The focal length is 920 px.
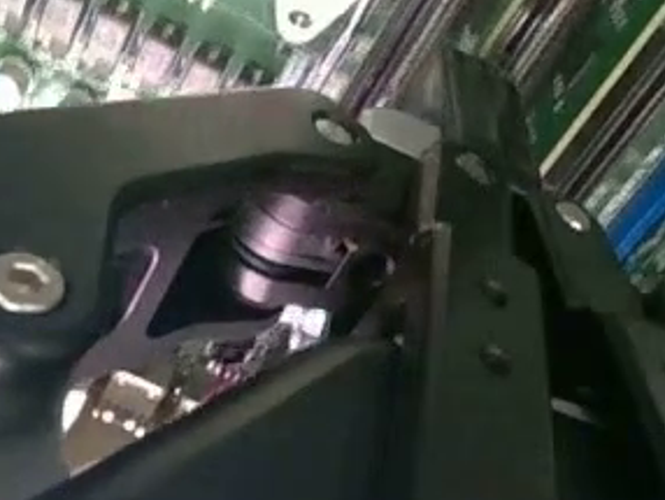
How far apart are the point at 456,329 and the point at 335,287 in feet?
0.10

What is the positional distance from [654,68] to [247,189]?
0.365 ft

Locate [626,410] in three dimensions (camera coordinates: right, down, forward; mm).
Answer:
(29, 16, 90)

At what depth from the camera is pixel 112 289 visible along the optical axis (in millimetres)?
80

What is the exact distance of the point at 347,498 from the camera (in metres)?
0.07

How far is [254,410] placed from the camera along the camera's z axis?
7.8 cm

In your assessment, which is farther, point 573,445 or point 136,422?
point 136,422

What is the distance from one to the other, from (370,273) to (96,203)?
0.135ft

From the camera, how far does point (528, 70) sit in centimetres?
18.6

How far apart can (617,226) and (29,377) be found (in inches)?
6.23

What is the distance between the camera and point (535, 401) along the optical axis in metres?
0.08

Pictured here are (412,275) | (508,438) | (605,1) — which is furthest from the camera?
(605,1)

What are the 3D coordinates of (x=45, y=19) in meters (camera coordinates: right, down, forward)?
(-0.060, -0.048, 0.193)

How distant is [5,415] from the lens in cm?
7.3

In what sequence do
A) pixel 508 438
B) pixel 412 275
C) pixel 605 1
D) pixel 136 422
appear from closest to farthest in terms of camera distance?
pixel 508 438
pixel 412 275
pixel 605 1
pixel 136 422

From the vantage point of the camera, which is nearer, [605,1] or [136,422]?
[605,1]

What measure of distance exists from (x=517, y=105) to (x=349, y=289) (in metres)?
0.05

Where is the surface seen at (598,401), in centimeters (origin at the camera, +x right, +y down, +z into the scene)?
(2.8, 1.6, 9.7)

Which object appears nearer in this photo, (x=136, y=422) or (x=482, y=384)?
(x=482, y=384)

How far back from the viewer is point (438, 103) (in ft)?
0.47

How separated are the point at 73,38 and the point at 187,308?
0.11 metres

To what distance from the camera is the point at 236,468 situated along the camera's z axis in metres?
0.07

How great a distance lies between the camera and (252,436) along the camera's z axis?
7.5 centimetres
